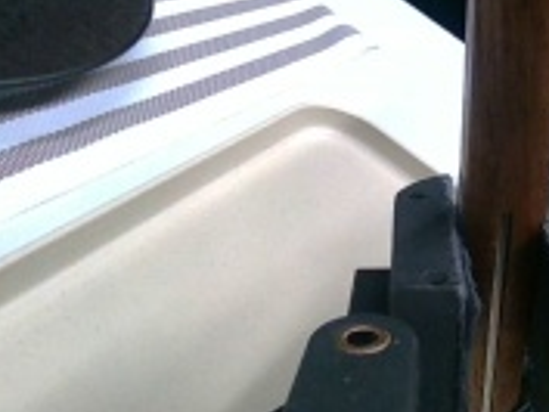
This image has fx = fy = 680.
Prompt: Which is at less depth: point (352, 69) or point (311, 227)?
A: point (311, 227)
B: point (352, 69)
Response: A

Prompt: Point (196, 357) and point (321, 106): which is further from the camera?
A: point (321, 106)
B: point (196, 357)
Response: A

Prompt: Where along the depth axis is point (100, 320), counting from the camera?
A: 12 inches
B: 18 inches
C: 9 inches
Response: C

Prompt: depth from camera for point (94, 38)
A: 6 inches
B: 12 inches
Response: B

